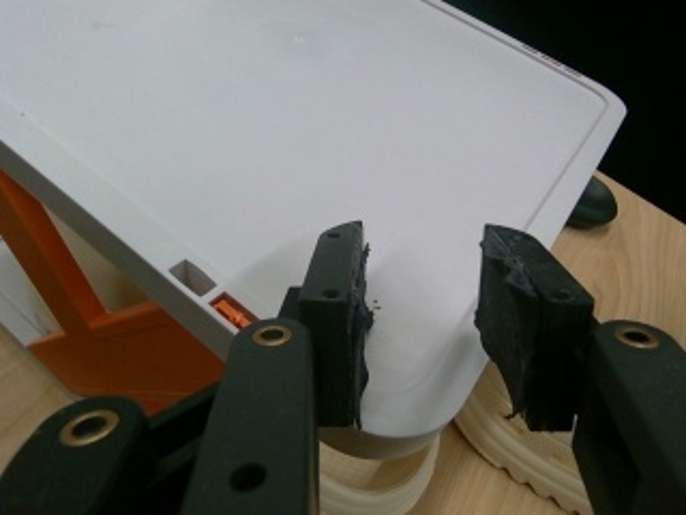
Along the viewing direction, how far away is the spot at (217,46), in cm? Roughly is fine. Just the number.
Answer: 18
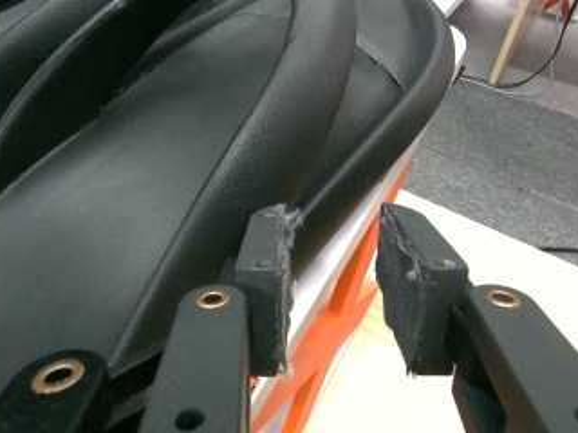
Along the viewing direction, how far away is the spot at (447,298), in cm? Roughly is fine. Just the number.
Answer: 7
